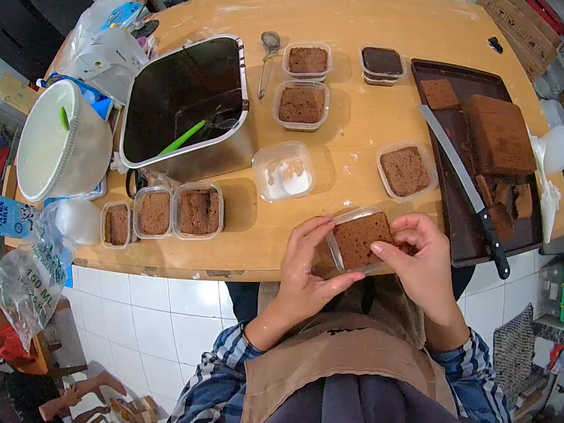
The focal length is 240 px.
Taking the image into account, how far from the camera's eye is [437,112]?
321 mm

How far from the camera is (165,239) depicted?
376mm

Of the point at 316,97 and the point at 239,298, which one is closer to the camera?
the point at 316,97

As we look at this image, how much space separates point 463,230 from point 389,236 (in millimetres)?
147

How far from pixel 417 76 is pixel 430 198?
220mm

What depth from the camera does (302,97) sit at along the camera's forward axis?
1.070ft

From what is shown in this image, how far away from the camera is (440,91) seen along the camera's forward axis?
0.320 meters

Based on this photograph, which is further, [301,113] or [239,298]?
[239,298]

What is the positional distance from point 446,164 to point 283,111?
0.258 metres

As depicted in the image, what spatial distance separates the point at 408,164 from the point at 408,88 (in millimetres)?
168

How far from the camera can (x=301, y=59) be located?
1.110 ft

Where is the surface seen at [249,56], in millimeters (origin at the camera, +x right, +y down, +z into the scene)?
(-74, -310, 418)

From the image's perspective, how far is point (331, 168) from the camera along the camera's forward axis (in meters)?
0.347

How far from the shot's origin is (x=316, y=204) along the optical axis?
0.344m

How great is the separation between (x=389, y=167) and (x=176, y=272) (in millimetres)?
356

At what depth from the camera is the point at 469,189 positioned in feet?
0.928

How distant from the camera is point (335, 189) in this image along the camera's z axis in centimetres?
34.2

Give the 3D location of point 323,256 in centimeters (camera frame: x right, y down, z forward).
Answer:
(5.7, 6.2, 33.1)

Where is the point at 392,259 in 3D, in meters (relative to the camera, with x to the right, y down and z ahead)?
(0.115, 0.051, 0.234)

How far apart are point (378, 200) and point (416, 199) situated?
6.0cm
